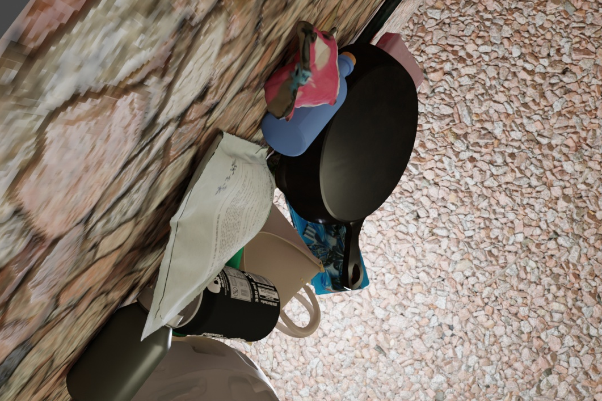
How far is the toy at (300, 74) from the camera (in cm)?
37.3
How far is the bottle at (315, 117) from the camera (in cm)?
49.7
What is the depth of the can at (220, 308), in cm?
58.1
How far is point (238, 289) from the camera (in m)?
0.63
